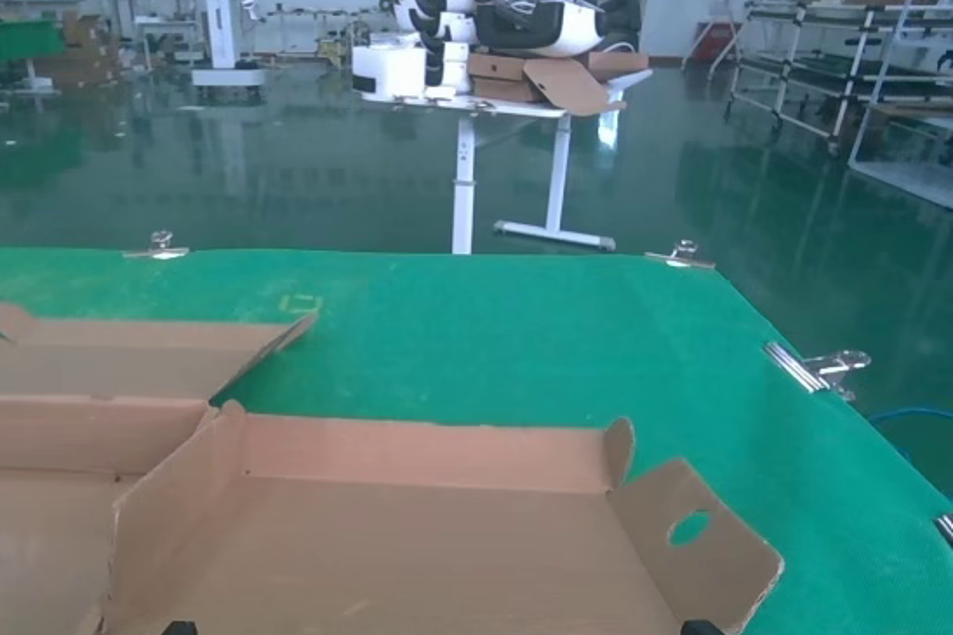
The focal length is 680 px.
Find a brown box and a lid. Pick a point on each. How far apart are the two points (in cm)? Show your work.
Brown box: at (406, 590), depth ≈ 32.4 cm
Lid: at (146, 359), depth ≈ 53.5 cm
Offset in the image plane ≈ 23.1 cm
Depth offset = 53.5 − 32.4 = 21.1 cm
Distance = √(offset in the image plane² + depth offset²) = √(23.1² + 21.1²) = 31.3 cm
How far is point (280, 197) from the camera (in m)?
2.961
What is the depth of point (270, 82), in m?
4.909
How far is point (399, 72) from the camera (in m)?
1.675
